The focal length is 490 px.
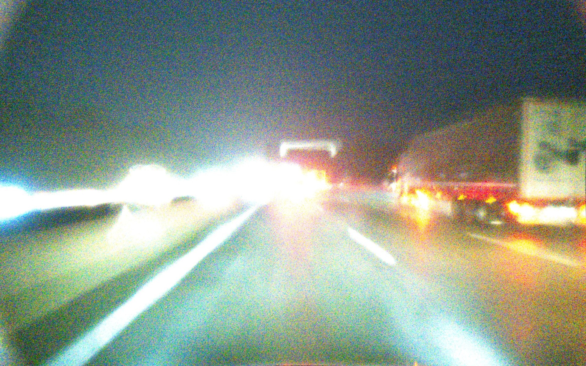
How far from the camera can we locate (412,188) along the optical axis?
27.3 m

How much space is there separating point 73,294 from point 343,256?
209 inches

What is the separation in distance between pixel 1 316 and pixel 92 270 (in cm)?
226

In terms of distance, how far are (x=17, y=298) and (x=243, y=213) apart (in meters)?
16.4

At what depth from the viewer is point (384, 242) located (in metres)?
11.7

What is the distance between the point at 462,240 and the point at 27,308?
34.2ft

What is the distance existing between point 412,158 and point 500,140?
44.9ft

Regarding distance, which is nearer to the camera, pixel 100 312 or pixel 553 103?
pixel 100 312

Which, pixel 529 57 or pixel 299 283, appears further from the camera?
pixel 529 57

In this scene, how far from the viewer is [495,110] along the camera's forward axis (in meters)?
16.4

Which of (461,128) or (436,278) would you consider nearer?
(436,278)

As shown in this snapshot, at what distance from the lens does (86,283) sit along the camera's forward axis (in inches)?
262

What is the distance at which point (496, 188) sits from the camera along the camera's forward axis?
16.3 m

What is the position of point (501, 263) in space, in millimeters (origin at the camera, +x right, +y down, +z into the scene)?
(3756, 1472, 9061)

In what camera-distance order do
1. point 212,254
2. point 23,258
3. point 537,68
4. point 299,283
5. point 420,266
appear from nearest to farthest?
1. point 23,258
2. point 299,283
3. point 420,266
4. point 212,254
5. point 537,68

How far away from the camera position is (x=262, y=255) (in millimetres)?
9846

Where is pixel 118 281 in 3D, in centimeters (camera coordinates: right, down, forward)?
(-274, 147, 752)

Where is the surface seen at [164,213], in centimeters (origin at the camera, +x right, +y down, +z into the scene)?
(-321, 76, 1183)

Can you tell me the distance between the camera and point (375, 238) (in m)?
12.1

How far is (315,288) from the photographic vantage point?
687 centimetres

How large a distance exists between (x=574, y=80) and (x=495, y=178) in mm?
4166

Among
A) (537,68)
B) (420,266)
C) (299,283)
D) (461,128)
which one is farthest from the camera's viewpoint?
(461,128)

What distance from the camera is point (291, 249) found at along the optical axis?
10.9m
